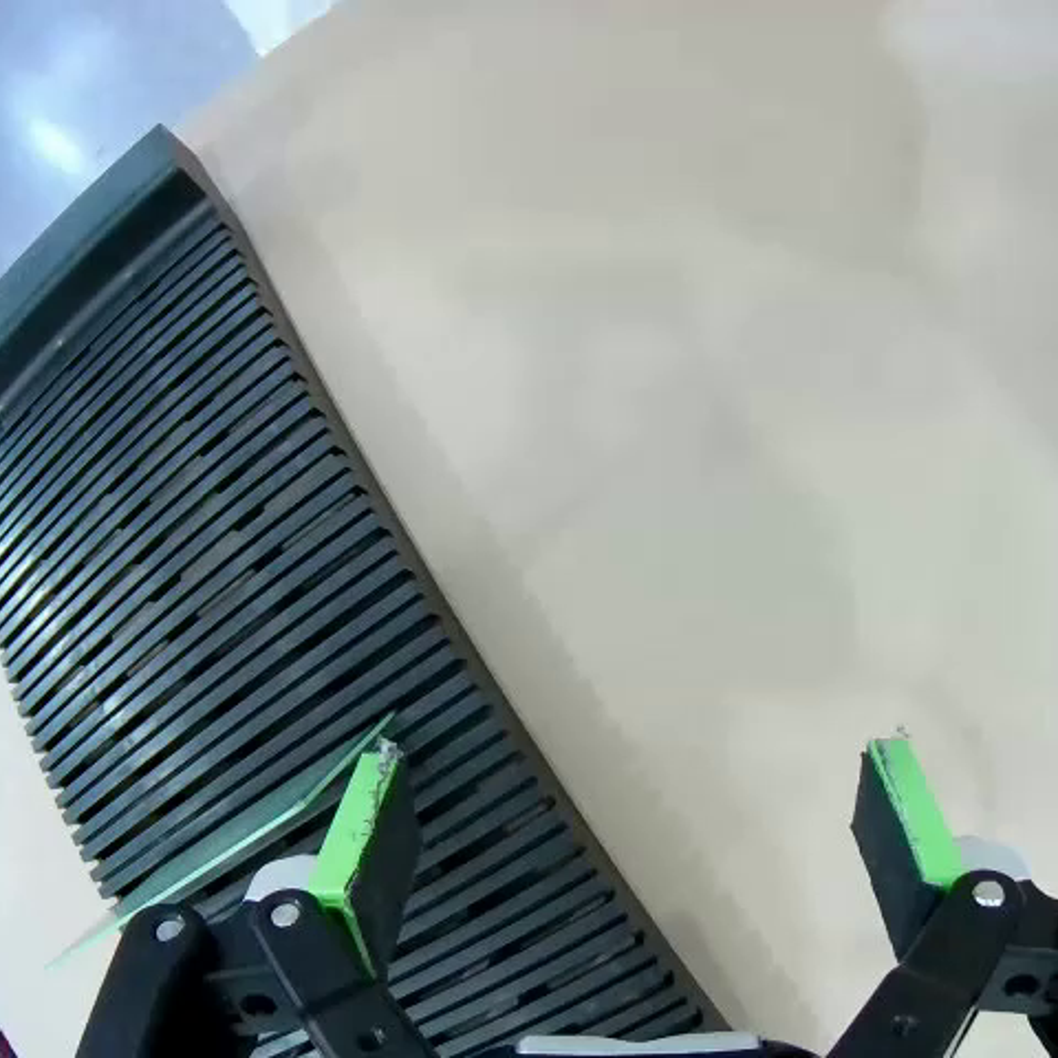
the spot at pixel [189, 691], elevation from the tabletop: 2 cm.
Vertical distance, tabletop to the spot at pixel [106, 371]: 2 cm.
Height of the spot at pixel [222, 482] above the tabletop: 2 cm.
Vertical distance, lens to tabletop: 24 cm.
